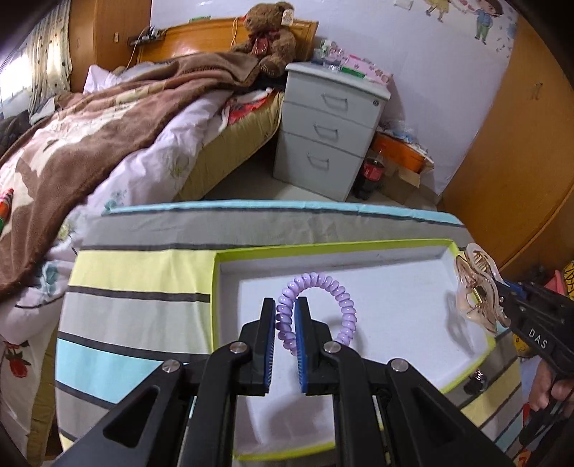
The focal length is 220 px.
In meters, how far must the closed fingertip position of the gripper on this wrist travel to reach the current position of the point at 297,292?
0.01

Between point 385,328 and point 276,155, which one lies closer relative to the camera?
point 385,328

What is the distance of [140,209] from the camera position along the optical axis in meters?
0.22

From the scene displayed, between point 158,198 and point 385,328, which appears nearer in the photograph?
point 385,328

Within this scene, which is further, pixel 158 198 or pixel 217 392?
pixel 158 198

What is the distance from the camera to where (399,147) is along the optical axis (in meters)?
0.91

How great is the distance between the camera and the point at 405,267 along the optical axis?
0.730 ft

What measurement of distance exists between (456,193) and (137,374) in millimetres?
1448

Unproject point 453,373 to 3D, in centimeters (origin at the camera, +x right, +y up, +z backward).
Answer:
(17.4, -12.9, -14.8)

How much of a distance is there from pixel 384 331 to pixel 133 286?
0.23 metres

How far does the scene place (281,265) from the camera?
7.43 inches

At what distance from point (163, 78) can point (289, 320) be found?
115.2 cm

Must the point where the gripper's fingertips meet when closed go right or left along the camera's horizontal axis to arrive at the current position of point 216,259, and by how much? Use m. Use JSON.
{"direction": "left", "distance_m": 0.050}

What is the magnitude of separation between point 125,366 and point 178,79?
2.948ft

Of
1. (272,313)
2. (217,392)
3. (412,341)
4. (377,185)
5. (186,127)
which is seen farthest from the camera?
(377,185)

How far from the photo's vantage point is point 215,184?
655 millimetres

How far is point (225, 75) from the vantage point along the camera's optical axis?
614mm

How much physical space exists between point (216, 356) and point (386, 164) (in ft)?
3.78

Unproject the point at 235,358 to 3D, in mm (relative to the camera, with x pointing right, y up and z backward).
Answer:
(-17, -39, -69)

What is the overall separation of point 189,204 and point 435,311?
30.0cm

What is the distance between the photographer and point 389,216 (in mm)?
270

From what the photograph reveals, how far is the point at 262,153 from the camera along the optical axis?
3.829 feet

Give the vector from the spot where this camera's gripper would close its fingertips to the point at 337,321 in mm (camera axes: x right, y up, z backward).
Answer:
(45, -28, -45)

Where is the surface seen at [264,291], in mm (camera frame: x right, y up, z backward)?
(-16, -37, -182)

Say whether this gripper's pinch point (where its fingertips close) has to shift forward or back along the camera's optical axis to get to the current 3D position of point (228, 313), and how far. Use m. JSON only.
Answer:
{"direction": "forward", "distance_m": 0.034}

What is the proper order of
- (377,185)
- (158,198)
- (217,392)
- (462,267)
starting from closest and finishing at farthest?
(217,392), (462,267), (158,198), (377,185)

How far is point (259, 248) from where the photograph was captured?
0.562 feet
